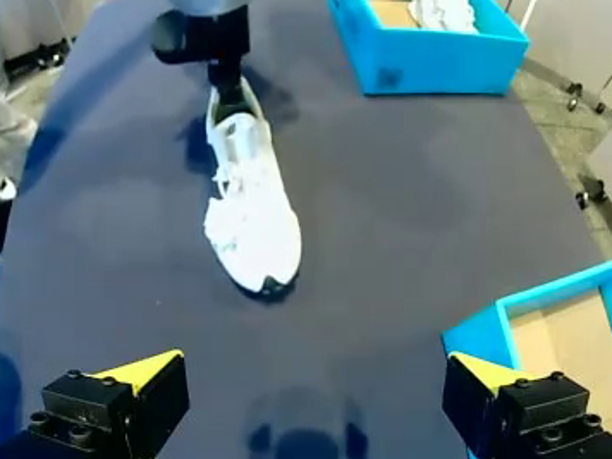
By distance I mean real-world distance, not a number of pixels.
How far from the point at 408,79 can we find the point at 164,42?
407 millimetres

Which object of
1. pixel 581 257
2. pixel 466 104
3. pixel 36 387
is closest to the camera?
pixel 36 387

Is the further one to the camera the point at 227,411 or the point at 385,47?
the point at 385,47

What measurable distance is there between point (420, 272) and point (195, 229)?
30.2 cm

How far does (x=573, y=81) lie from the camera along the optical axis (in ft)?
5.739

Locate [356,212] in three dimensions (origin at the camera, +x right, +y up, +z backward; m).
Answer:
(0.069, 0.023, -0.487)

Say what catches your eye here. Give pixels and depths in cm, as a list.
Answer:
- sneaker (251,208): 39.8 cm

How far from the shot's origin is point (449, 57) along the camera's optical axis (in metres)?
0.525

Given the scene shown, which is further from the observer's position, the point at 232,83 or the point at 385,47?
the point at 385,47

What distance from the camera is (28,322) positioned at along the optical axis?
15.63 inches

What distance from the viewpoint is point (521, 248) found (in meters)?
0.467

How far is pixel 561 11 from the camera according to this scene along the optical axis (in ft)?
4.659

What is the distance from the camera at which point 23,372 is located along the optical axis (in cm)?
36.3

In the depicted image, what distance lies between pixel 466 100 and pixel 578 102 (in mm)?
1995

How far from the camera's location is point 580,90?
1723 mm

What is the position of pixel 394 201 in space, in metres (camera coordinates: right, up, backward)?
(0.124, 0.039, -0.496)

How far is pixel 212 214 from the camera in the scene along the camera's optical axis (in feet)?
1.366

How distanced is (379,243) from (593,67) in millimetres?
2297
